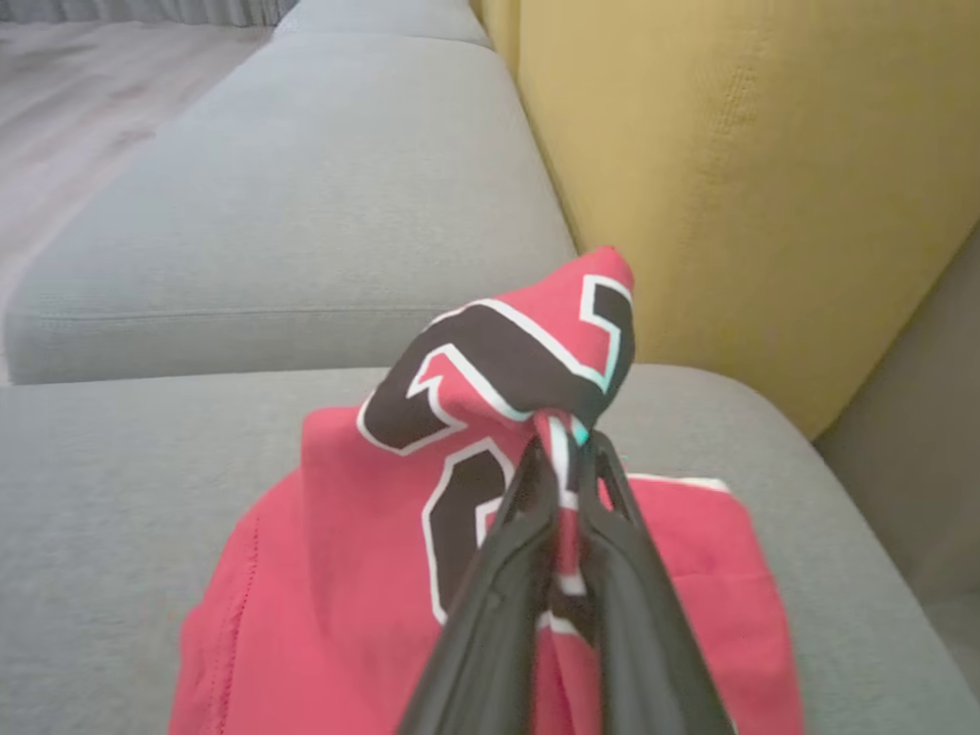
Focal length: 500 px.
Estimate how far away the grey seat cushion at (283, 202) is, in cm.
53.6
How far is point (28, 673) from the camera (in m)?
0.184
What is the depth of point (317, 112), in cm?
68.8
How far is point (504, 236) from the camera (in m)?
0.536
